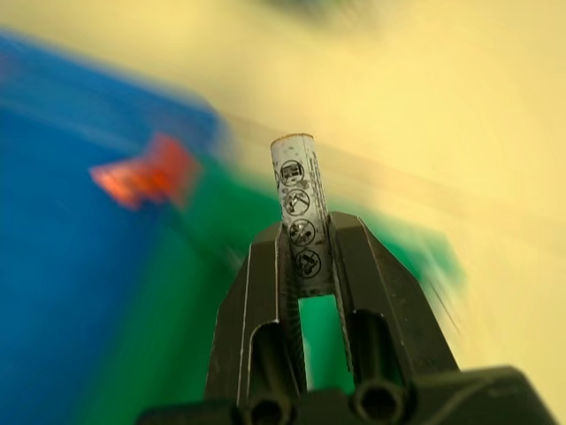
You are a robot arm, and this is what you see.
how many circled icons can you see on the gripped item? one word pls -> Four
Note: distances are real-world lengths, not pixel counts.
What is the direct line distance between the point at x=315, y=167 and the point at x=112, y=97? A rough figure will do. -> About 6 inches.
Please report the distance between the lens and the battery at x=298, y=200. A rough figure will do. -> Its depth is about 4 inches.
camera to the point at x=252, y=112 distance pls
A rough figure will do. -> I'd say 10 inches.
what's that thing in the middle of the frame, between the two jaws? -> It looks like a small, worn cylindrical battery.
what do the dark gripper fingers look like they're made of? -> They look like dark-finished metal or hard plastic, with some wear on the edges.
